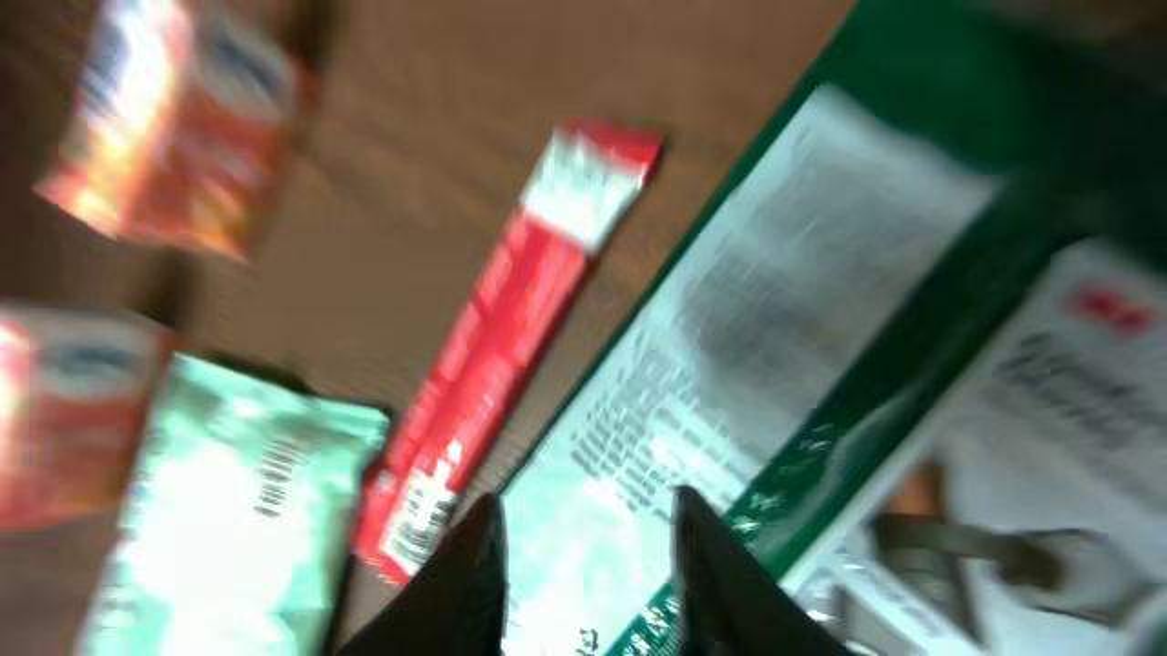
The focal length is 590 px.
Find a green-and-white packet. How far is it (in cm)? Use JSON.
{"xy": [784, 256], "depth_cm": 15.3}
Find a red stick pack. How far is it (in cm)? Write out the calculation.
Position in the image: (493, 365)
Edges: (375, 570), (619, 124)
Span in the image = √((619 - 375)² + (570 - 124)²) = 508 px
Physical span ≈ 16.0 cm
Depth = focal length · physical span / span in the image = 590 · 16.0 / 508 = 18.6 cm
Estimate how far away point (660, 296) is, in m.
0.162
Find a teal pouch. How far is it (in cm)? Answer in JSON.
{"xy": [201, 511], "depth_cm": 19.2}
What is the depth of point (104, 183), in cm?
17.5
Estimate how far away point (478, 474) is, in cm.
18.7
